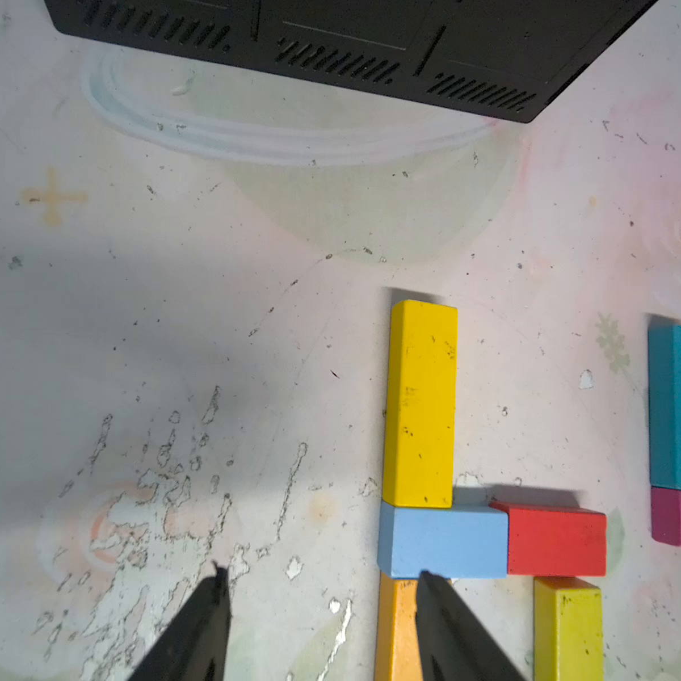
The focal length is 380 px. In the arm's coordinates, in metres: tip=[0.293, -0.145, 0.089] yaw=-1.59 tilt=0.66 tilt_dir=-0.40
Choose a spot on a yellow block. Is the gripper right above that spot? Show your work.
Yellow block: pixel (418, 469)
Spot straight below the gripper: (275, 501)
Error right in the image ≈ 0.064 m
Error up in the image ≈ 0.012 m
Image right, in the arm's axes = (cos(yaw), sin(yaw)) = (cos(-1.59), sin(-1.59)) = (-0.019, -1.000)
Image up, in the arm's axes = (-sin(yaw), cos(yaw)) = (1.000, -0.019)
Move = error right · image right + error up · image up = 0.064 · (-0.019, -1.000) + 0.012 · (1.000, -0.019) = (0.011, -0.064) m
Goal = tip + move = (0.293, -0.145) + (0.011, -0.064) = (0.304, -0.209) m
Distance to move = √(0.011² + (-0.064)²) = 0.065 m
Lined up (within 0.02 m)? 0.065 ≥ 0.02, so no
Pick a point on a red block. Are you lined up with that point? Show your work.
Red block: pixel (554, 537)
Spot straight below the gripper: (275, 501)
Error right in the image ≈ 0.137 m
Error up in the image ≈ -0.021 m
Image right, in the arm's axes = (cos(yaw), sin(yaw)) = (cos(-1.59), sin(-1.59)) = (-0.019, -1.000)
Image up, in the arm's axes = (-sin(yaw), cos(yaw)) = (1.000, -0.019)
Move = error right · image right + error up · image up = 0.137 · (-0.019, -1.000) + (-0.021) · (1.000, -0.019) = (-0.024, -0.137) m
Goal = tip + move = (0.293, -0.145) + (-0.024, -0.137) = (0.269, -0.282) m
Distance to move = √((-0.024)² + (-0.137)²) = 0.139 m
Lined up (within 0.02 m)? 0.139 ≥ 0.02, so no
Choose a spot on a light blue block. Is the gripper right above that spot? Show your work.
Light blue block: pixel (452, 542)
Spot straight below the gripper: (275, 501)
Error right in the image ≈ 0.079 m
Error up in the image ≈ -0.018 m
Image right, in the arm's axes = (cos(yaw), sin(yaw)) = (cos(-1.59), sin(-1.59)) = (-0.019, -1.000)
Image up, in the arm's axes = (-sin(yaw), cos(yaw)) = (1.000, -0.019)
Move = error right · image right + error up · image up = 0.079 · (-0.019, -1.000) + (-0.018) · (1.000, -0.019) = (-0.020, -0.079) m
Goal = tip + move = (0.293, -0.145) + (-0.020, -0.079) = (0.273, -0.224) m
Distance to move = √((-0.020)² + (-0.079)²) = 0.081 m
Lined up (within 0.02 m)? 0.081 ≥ 0.02, so no
